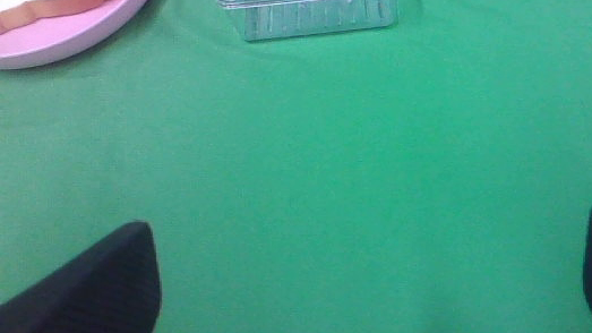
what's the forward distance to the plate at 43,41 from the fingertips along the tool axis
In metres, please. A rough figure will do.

0.34m

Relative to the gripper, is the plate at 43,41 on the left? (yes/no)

Yes

